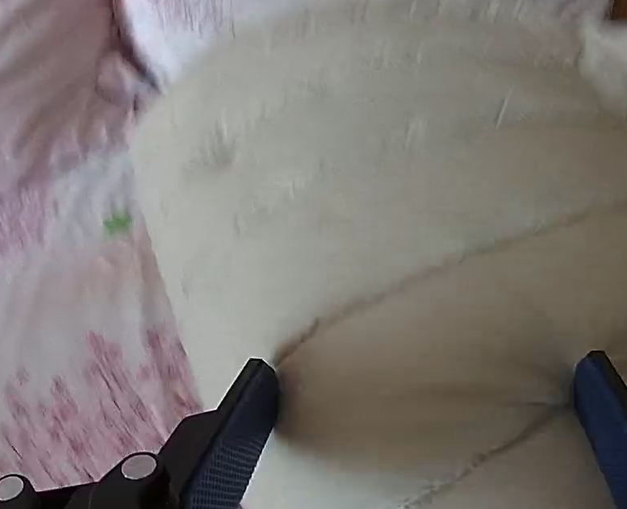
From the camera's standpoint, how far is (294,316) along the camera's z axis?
12.8 cm

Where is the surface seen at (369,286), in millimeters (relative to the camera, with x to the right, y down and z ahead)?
(14, 8, 123)

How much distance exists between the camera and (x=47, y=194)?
31.7cm

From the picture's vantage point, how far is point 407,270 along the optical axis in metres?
0.12

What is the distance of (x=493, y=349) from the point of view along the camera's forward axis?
10.9 cm

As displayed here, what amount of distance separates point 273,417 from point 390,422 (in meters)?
0.03

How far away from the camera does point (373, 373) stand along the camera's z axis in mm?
112

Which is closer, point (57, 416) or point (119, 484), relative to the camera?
point (119, 484)

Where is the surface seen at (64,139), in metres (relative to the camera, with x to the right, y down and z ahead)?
(-0.201, -0.086, 0.354)

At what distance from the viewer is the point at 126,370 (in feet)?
0.68

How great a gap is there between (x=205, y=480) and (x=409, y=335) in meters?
0.06

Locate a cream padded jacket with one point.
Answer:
(431, 163)

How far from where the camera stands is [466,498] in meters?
0.09

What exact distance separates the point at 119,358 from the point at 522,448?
177 millimetres

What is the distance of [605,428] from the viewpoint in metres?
0.09

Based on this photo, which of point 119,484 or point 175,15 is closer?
point 119,484

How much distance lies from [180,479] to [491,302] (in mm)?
81
